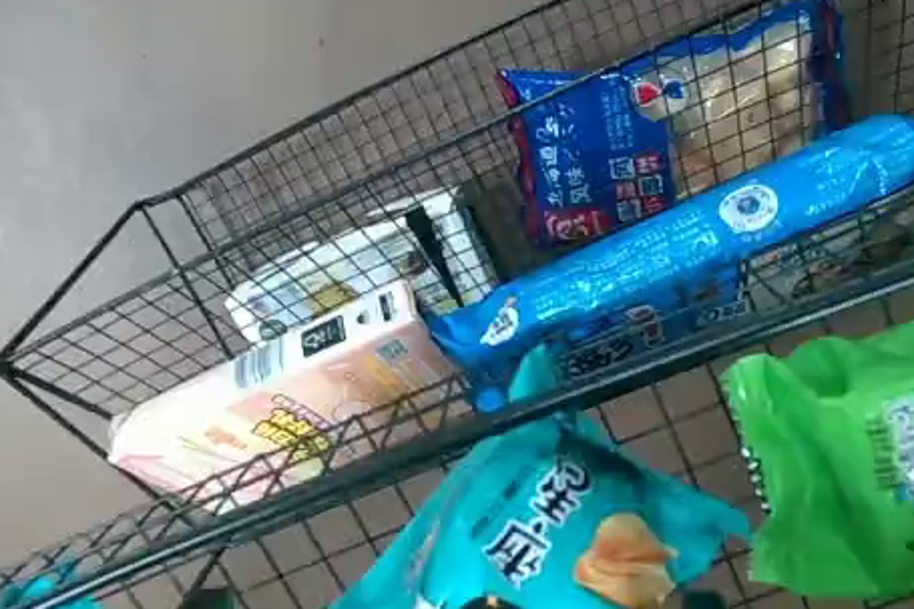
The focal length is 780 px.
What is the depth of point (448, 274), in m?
0.474
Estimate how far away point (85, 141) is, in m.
0.510
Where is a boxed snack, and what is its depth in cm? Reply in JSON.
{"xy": [278, 398], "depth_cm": 33.5}
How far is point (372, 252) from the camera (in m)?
0.471
